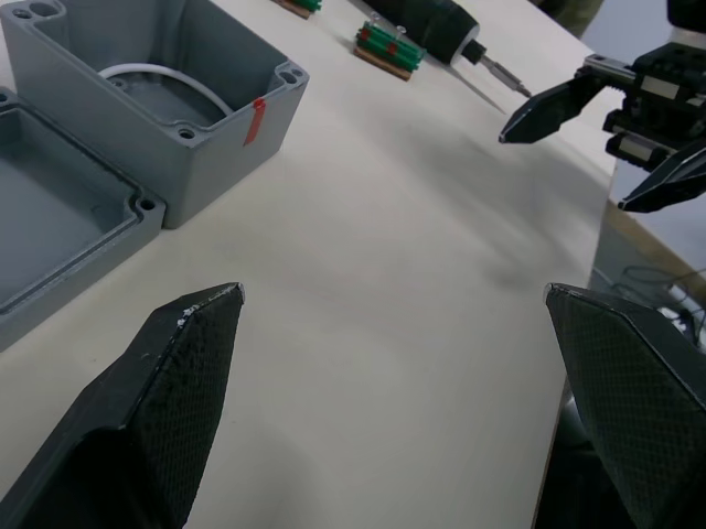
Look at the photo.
Is the distance from the camera to the spot at pixel [397, 127] smaller than the distance from the camera to the spot at pixel [199, 336]? Answer: No.
Do you think the spot at pixel [665, 163] or the spot at pixel [75, 89] is closer to the camera? Answer: The spot at pixel [75, 89].
Which of the two, the spot at pixel [419, 301] or the spot at pixel [678, 355], is further from the camera? Answer: The spot at pixel [419, 301].
Quick check: how far is the spot at pixel [396, 339] from the spot at pixel [665, 163] (centimetres)? Answer: Roughly 16 cm.
Camera distance of the spot at pixel [396, 339] (centimetres)? Answer: Roughly 17 cm.
